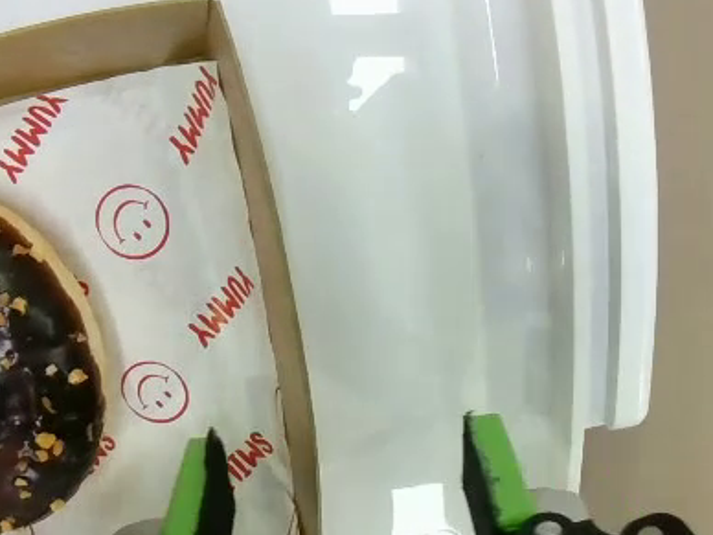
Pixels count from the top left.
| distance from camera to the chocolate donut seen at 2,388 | 12.3 cm. |
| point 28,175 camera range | 13.8 cm. |
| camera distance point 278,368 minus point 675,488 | -3.4 cm. |
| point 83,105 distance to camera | 13.4 cm. |
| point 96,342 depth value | 13.8 cm. |
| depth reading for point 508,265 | 15.0 cm. |
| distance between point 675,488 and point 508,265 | 10.5 cm. |
